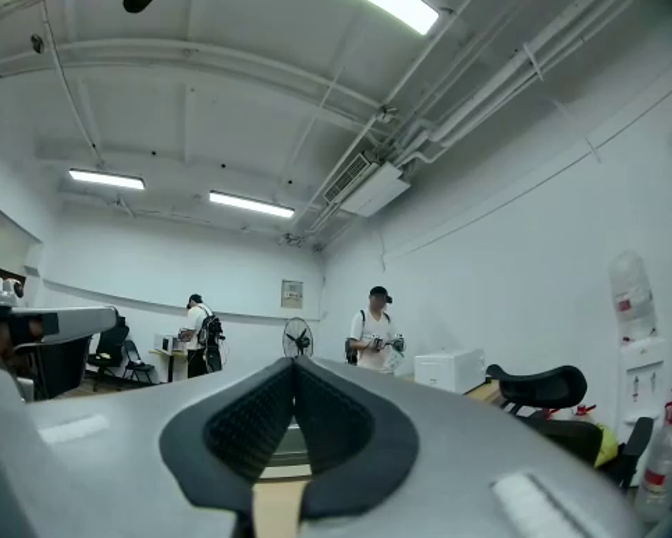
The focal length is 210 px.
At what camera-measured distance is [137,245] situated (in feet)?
8.945

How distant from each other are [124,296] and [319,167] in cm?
393.6

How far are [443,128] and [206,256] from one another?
3987 mm

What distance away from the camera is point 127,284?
2542 mm

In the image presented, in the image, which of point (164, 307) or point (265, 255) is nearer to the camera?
point (164, 307)

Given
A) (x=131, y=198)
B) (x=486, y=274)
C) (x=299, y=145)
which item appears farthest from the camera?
(x=131, y=198)

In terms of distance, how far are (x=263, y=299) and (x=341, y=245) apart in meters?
1.854

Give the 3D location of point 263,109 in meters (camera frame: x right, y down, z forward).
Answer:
(-0.755, -1.821, 1.896)

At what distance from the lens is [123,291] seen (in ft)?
8.138

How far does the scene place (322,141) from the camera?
2.452m

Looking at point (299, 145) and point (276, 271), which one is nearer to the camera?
point (299, 145)

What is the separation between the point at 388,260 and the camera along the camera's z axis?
3.029 meters

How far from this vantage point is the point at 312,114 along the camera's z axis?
6.185ft

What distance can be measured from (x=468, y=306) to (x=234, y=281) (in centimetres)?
359.2

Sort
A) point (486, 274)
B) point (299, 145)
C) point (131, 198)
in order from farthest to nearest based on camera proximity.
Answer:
point (131, 198) > point (299, 145) > point (486, 274)

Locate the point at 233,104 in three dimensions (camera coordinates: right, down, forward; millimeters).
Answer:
(-1085, -1852, 1760)

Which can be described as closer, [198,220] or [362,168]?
[362,168]

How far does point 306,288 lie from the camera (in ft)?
14.437

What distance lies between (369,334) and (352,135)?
2.366 meters

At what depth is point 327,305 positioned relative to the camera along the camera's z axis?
169.78 inches

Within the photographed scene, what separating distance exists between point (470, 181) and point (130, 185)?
4.131 metres

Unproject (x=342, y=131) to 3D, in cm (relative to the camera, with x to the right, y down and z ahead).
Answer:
(14.2, -171.5, 234.4)

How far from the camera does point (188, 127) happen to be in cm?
178.0
